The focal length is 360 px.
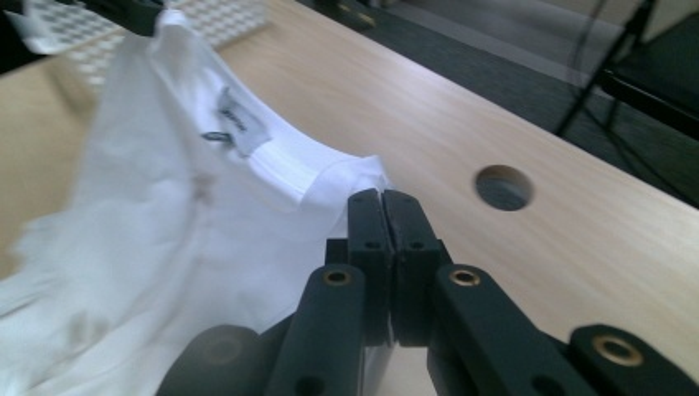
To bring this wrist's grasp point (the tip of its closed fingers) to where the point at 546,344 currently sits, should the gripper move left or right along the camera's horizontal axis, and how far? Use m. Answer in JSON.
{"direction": "right", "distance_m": 0.021}

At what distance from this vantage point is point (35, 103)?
42.6 cm

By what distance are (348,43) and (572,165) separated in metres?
0.293

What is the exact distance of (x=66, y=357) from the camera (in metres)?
0.244

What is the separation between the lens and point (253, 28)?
0.478 metres

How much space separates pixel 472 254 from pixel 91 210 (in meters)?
0.324

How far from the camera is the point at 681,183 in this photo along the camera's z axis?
1036 mm

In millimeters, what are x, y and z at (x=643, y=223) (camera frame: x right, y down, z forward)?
(229, 20, 276)

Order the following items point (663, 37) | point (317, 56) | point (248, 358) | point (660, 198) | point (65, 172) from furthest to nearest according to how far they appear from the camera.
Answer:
point (663, 37)
point (317, 56)
point (65, 172)
point (660, 198)
point (248, 358)

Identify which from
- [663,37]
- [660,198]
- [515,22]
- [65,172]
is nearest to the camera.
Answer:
[660,198]

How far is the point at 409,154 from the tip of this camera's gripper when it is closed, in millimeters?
232

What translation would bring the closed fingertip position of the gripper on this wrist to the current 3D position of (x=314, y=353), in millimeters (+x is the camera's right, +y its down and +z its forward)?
(-14, 16, -60)

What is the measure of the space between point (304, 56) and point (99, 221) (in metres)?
0.286

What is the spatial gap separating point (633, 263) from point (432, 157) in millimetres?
171

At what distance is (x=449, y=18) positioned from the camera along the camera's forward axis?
1.626m

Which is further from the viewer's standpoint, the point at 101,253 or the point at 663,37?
the point at 663,37

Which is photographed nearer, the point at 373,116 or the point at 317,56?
the point at 373,116

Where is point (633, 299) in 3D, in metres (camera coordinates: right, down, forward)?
(0.195, 0.070, 0.243)

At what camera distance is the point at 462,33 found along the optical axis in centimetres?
158.7

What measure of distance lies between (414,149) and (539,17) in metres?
1.482

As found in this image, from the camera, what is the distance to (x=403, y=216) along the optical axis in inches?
3.55

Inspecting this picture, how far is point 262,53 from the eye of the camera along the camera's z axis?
453mm

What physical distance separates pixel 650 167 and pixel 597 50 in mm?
485

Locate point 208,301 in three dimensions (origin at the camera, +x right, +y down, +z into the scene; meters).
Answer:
(-0.105, 0.077, 0.267)

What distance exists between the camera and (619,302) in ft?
0.795

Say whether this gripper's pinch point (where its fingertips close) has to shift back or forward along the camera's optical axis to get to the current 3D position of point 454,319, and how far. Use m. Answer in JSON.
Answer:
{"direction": "back", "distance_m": 0.050}
